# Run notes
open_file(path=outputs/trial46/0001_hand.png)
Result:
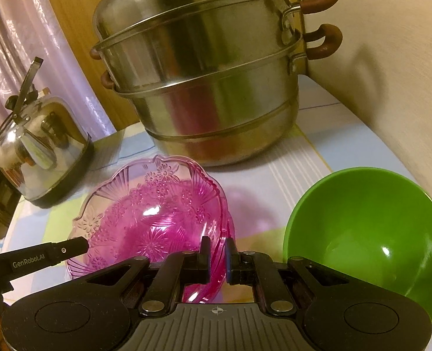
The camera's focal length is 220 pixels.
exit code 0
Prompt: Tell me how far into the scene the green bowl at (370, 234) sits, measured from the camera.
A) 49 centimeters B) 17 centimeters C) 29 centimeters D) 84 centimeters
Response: B

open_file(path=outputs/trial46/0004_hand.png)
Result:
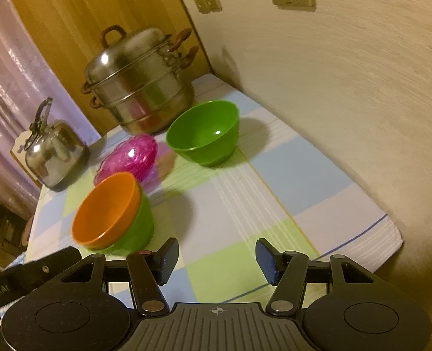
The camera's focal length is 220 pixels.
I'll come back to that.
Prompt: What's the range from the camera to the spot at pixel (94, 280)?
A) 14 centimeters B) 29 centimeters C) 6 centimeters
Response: C

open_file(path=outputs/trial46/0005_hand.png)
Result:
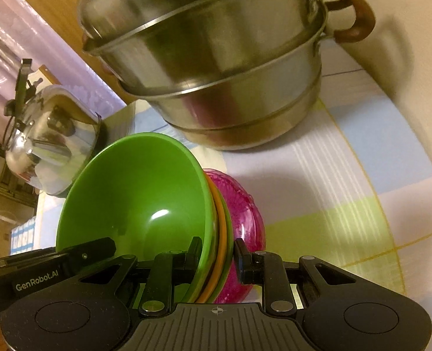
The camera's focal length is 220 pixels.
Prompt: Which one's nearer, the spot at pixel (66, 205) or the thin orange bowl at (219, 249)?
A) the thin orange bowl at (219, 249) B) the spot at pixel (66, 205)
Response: A

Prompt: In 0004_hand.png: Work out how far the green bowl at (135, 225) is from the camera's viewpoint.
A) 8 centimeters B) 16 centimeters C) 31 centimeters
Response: C

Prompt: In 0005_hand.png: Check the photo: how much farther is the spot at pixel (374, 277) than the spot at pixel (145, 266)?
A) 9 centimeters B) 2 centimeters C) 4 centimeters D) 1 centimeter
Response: A

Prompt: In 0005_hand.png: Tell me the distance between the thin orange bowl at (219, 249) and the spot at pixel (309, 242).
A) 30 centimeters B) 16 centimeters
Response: B

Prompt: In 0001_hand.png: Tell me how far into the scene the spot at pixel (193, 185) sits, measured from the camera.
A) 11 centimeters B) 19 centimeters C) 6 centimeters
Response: B

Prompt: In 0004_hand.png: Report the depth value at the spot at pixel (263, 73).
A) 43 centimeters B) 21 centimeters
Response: A

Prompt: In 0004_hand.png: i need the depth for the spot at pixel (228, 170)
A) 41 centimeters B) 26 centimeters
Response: A

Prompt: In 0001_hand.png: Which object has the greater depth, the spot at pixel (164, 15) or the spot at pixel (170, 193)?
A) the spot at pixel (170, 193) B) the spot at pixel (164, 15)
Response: A

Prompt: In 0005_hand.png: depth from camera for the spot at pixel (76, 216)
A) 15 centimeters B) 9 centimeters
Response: A

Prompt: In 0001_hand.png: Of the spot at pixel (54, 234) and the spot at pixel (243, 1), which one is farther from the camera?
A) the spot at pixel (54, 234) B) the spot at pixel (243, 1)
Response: A

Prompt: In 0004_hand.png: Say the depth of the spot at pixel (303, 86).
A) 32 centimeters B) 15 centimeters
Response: A

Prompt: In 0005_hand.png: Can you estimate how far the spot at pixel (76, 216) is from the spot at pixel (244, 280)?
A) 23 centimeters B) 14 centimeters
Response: B

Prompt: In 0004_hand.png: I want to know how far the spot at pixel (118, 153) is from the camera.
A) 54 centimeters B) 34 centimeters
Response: A

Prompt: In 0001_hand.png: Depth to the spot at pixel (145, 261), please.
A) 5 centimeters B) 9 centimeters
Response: B

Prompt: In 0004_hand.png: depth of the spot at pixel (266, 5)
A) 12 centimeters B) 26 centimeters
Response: B

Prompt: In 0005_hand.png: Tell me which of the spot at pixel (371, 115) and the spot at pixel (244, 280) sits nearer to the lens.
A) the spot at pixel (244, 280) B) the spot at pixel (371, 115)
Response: A

